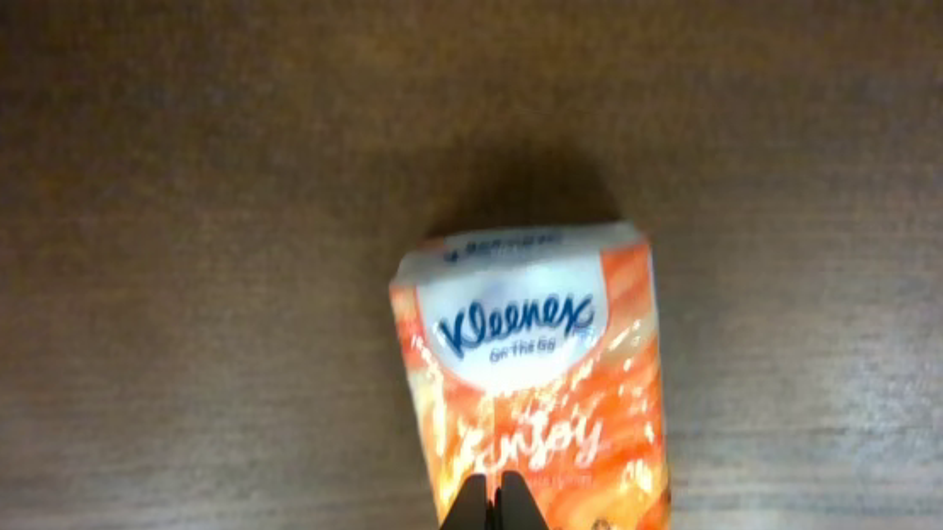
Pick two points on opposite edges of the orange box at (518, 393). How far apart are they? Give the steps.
Actual size ≈ 5.2 cm
Opposite edges: (414, 401), (660, 383)
Size in pixels = √((660 - 414)² + (401 - 383)²) = 247 px
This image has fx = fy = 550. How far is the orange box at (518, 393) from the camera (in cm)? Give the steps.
Depth = focal length × actual size / size in pixels = 550 × 5.2 / 247 = 11.6 cm
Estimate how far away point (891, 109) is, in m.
0.121
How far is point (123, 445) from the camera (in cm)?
15.1
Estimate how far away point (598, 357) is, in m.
0.112
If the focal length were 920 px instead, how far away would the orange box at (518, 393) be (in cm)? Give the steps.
Depth = focal length × actual size / size in pixels = 920 × 5.2 / 247 = 19.4 cm
